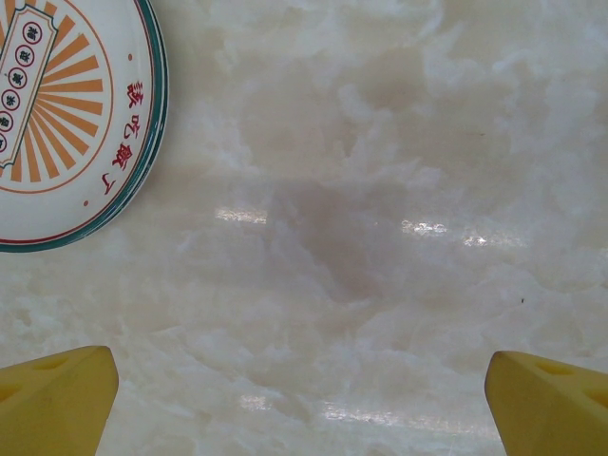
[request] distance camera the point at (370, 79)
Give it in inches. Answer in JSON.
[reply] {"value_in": 8.5}
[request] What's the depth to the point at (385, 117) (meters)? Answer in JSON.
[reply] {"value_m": 0.217}
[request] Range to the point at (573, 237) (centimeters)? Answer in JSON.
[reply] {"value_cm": 21.6}
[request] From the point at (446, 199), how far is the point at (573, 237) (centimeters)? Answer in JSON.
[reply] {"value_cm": 7.7}
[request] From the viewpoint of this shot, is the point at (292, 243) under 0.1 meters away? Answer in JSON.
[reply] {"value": false}
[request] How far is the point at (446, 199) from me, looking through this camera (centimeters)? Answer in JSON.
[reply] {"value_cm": 22.1}
